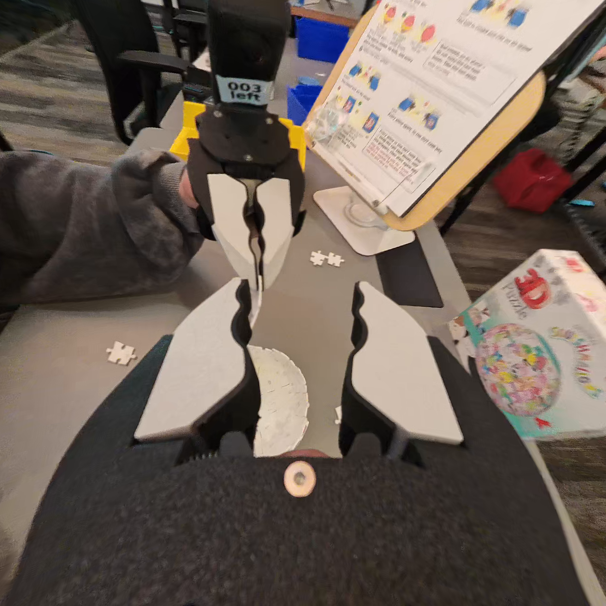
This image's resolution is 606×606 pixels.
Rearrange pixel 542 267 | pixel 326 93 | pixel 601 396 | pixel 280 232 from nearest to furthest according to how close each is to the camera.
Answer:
pixel 280 232
pixel 601 396
pixel 542 267
pixel 326 93

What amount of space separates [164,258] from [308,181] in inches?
18.18

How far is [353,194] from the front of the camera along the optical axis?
0.633 metres

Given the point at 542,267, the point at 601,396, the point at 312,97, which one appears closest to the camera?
the point at 601,396

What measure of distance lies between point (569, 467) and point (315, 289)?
52.71 inches

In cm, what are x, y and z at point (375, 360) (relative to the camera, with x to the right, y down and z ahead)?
(2.3, 1.8, 8.0)

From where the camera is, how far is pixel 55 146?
1641mm

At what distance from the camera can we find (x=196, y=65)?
100.1cm

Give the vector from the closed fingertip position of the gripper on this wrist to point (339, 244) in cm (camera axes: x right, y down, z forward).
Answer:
(7.9, -11.6, 40.2)

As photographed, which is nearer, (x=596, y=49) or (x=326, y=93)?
(x=326, y=93)

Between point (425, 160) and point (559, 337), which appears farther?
point (425, 160)

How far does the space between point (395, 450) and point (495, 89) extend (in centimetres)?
46.1

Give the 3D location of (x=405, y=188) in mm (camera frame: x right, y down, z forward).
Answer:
(161, -180, 400)

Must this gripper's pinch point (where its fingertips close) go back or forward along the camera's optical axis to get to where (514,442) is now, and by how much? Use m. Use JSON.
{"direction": "back", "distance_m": 0.084}

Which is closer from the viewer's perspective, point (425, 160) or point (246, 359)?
point (246, 359)

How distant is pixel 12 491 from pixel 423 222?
23.50 inches

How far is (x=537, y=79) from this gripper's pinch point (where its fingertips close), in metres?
0.408

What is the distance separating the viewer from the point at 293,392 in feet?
1.012

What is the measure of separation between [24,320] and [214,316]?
0.449 m

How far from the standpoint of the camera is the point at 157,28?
2980 mm

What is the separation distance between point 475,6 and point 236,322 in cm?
52.8

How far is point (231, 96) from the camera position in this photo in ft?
0.644

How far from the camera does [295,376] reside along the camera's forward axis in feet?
1.002

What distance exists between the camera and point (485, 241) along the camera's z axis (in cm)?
175.6

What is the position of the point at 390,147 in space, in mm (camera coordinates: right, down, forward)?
(142, -253, 413)

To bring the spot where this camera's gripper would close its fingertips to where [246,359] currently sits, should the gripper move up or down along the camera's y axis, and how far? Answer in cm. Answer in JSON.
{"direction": "down", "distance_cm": 2.8}

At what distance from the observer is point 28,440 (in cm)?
29.0
